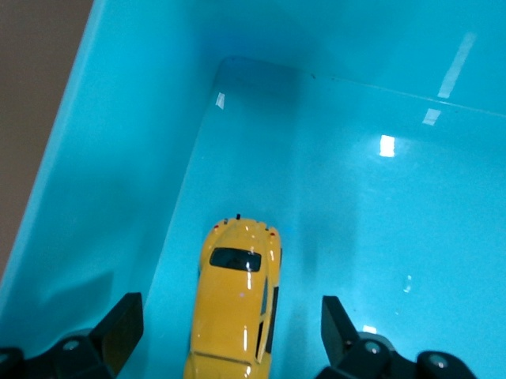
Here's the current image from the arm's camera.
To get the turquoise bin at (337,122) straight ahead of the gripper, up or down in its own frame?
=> up
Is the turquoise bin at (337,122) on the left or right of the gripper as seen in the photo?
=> right
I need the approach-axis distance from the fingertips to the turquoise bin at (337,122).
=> approximately 4 centimeters
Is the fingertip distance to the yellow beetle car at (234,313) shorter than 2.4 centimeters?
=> yes
